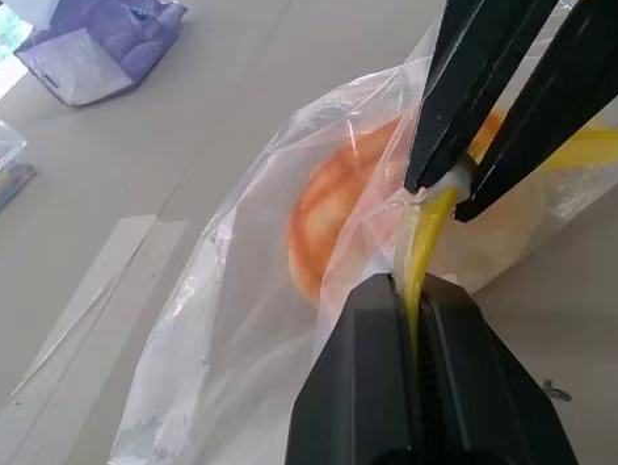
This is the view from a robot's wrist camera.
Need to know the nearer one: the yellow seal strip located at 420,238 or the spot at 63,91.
The yellow seal strip located at 420,238 sits closer.
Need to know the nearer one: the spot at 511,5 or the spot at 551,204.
The spot at 511,5 sits closer.
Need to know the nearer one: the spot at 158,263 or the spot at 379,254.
The spot at 379,254 sits closer.
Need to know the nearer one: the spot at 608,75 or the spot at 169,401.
The spot at 608,75 sits closer.
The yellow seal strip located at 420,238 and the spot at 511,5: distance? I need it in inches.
I get 1.6 inches.
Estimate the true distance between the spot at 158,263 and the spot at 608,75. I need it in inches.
It's about 9.0 inches.
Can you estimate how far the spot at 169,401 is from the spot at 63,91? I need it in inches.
Straight line: 14.7 inches.
